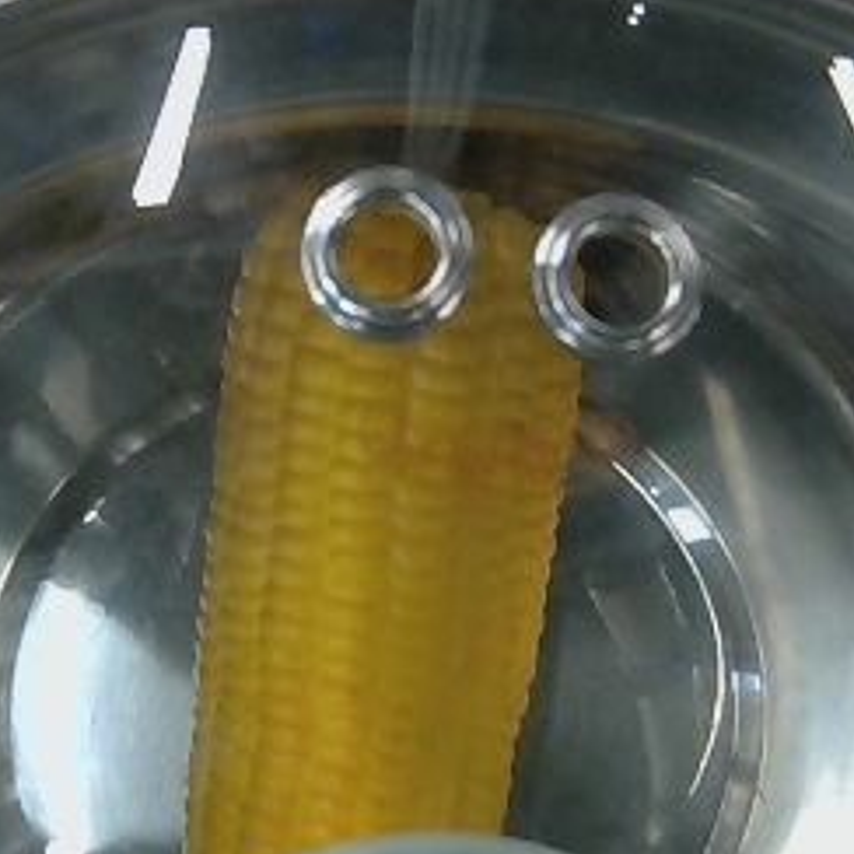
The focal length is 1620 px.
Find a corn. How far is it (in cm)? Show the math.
Pixel: (390, 474)
Endpoints: (207, 542), (548, 575)
Apparent span = √((548 − 207)² + (575 − 542)²) = 343 px
True span ≈ 5.0 cm
Depth = focal length × true span ÷ apparent span = 1620 × 5.0 ÷ 343 = 23.6 cm
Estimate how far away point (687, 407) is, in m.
0.255
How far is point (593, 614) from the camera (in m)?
0.280
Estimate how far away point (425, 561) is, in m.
0.223
